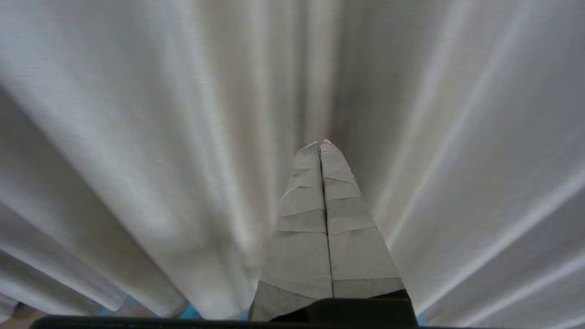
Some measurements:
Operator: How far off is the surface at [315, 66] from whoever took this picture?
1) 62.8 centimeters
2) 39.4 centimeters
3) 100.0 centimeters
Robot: 2)
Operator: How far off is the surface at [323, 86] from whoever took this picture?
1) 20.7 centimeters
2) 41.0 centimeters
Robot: 2)
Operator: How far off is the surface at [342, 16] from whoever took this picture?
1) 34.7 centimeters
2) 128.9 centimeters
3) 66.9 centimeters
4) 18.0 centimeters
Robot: 1)
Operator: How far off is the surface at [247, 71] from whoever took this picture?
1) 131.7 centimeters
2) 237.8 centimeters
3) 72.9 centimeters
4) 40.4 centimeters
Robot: 4)
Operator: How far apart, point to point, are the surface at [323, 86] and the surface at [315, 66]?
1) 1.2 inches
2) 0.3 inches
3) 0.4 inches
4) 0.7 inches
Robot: 1)
